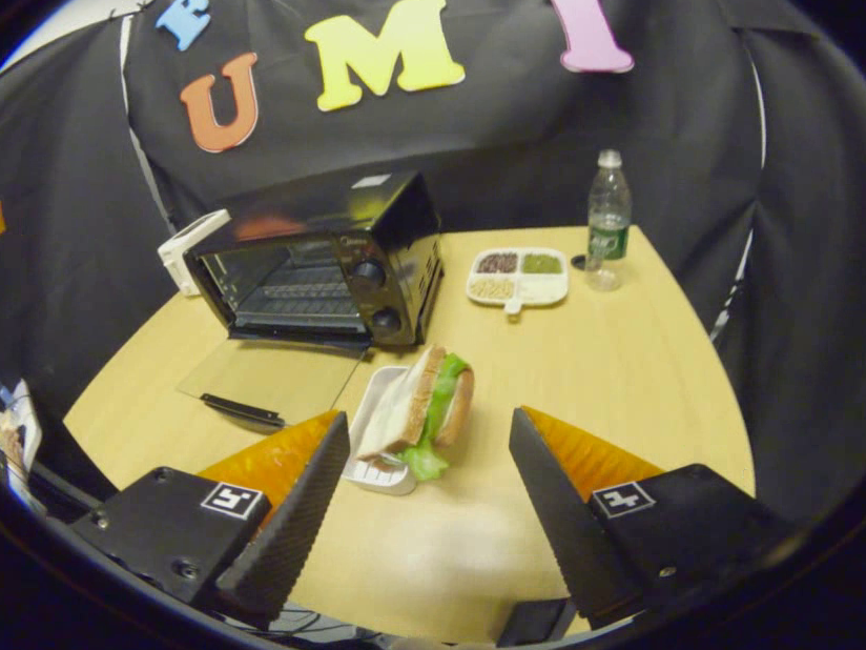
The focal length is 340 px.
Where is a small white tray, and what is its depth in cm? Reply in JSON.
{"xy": [538, 288], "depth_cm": 49.7}
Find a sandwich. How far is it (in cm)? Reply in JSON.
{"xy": [421, 409], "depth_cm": 21.9}
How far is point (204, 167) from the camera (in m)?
0.802
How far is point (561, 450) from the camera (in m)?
0.101
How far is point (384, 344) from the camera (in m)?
0.451
